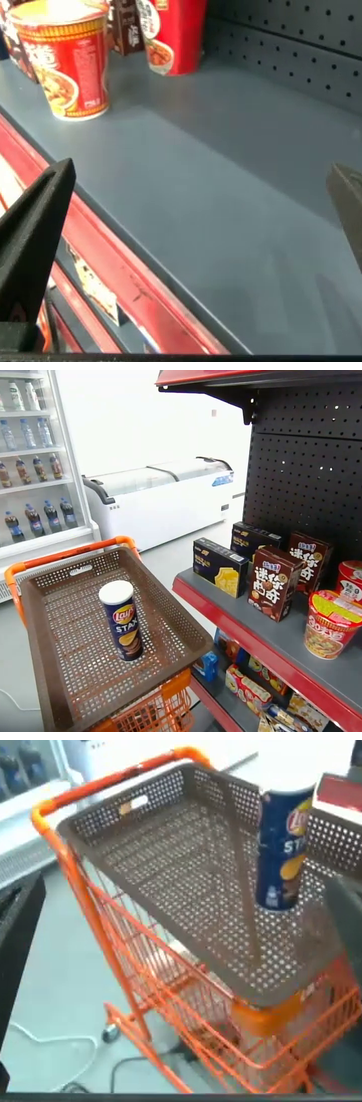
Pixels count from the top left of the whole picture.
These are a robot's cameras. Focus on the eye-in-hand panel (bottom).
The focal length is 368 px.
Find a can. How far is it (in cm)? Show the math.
Position in the image: (285, 847)
Edges: (258, 843), (304, 850)
Size in pixels = √((304 − 258)² + (850 − 843)²) = 47 px
Physical size ≈ 5.7 cm
Depth = focal length × physical size / size in pixels = 368 × 5.7 / 47 = 44.6 cm
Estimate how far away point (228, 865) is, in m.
0.643
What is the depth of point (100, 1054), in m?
1.112
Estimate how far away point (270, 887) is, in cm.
51.6
